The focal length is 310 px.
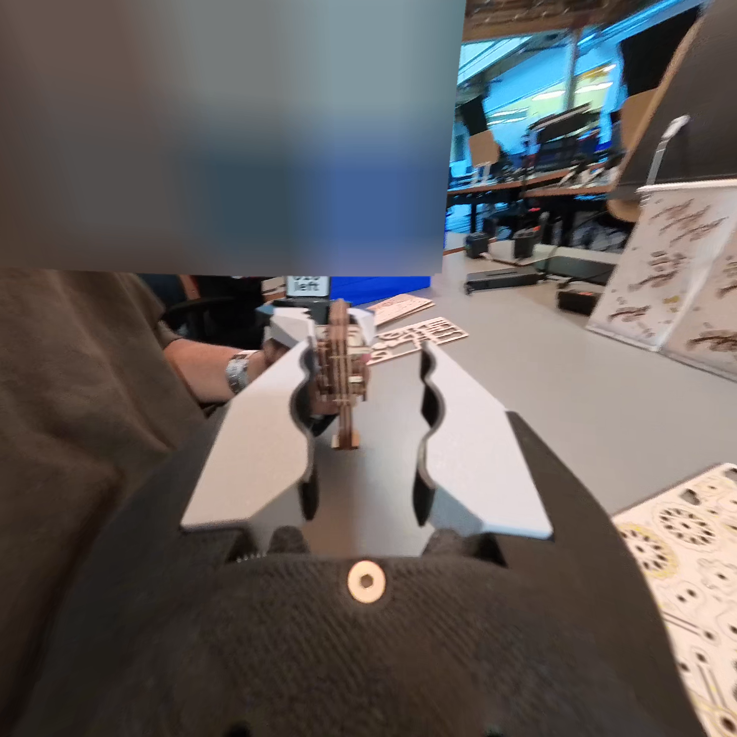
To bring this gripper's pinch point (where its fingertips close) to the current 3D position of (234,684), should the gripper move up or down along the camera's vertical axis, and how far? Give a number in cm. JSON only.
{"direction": "down", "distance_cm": 5.5}

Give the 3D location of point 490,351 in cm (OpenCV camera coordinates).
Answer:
(16.4, -2.3, 41.5)

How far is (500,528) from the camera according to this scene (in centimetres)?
6.2

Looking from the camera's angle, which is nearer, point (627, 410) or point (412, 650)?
point (412, 650)

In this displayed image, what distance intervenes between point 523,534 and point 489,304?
54.7cm

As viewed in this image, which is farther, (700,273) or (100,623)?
(700,273)

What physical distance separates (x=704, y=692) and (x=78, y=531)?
305 millimetres

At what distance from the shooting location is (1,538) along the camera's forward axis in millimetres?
124

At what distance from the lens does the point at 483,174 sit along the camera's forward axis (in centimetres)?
271.3

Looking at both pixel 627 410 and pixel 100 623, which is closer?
pixel 100 623

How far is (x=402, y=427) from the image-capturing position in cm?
32.0

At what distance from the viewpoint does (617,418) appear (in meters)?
0.279

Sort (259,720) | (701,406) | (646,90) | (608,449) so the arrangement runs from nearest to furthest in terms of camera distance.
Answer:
(259,720) → (608,449) → (701,406) → (646,90)

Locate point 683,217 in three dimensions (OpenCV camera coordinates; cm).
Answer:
(33.7, -16.1, 33.1)

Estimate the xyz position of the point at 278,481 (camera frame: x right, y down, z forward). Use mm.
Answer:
(-21, 26, 70)

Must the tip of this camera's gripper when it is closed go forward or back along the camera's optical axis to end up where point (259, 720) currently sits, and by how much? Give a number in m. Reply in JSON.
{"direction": "back", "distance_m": 0.115}

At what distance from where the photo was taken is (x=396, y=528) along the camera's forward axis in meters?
0.227

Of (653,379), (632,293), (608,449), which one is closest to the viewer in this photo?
(608,449)

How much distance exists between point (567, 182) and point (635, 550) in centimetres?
239.0

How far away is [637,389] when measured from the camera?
1.004 ft

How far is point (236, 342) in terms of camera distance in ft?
3.897

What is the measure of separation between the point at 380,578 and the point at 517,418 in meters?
0.059

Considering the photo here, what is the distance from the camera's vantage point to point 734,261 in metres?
0.295

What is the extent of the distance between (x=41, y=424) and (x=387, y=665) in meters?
0.207

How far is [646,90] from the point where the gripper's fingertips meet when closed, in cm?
215.0

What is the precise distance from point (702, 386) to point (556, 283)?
1.094ft

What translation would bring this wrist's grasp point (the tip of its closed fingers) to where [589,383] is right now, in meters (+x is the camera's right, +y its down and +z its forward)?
(0.232, 0.030, 0.173)
